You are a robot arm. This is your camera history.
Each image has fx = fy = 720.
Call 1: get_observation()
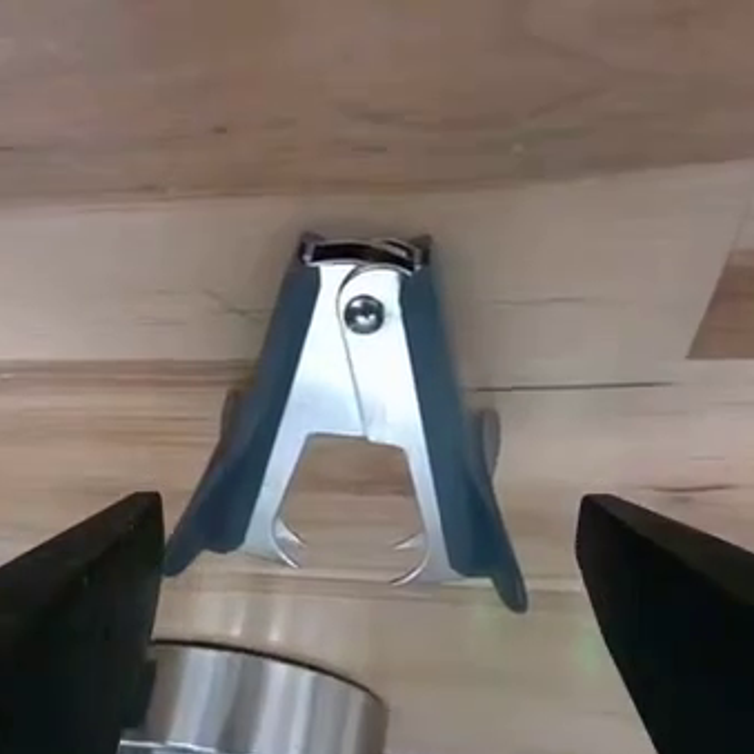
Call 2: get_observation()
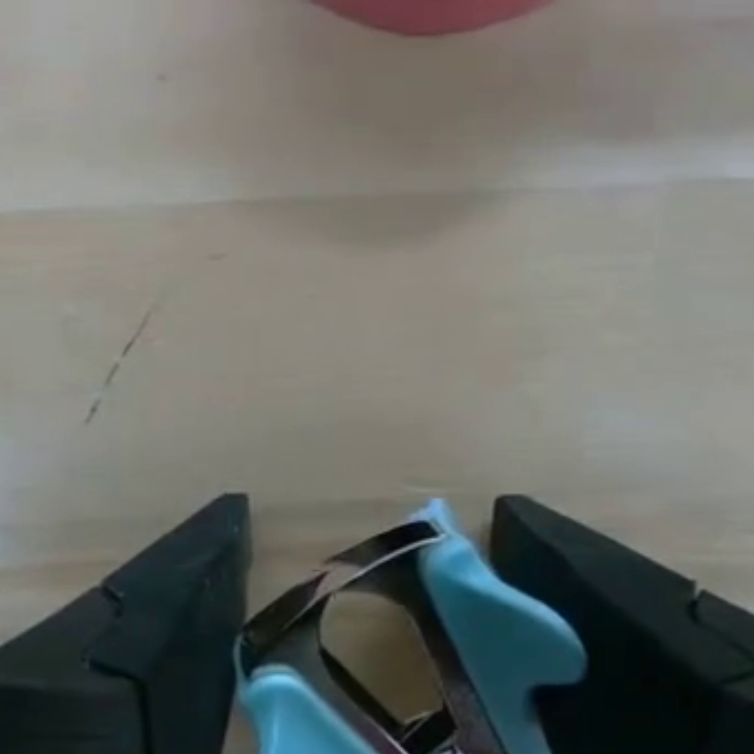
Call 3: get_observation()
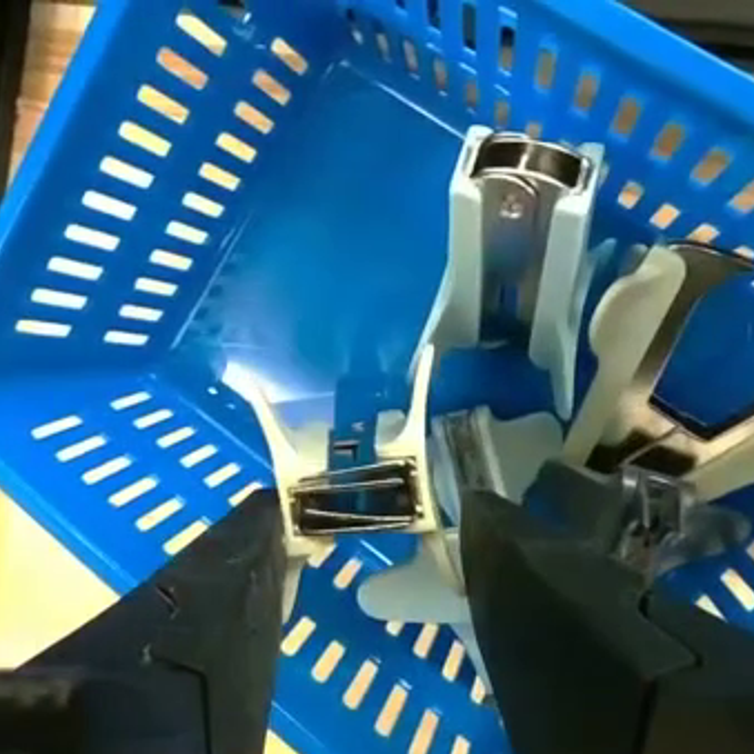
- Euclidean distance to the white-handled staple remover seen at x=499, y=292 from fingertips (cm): 4.7
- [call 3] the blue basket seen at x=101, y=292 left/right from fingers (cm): left by 5.2
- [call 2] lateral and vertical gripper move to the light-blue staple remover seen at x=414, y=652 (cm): right by 0.5, down by 0.9
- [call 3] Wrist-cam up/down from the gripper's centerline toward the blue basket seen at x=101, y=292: up
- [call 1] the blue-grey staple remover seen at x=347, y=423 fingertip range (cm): 2.2
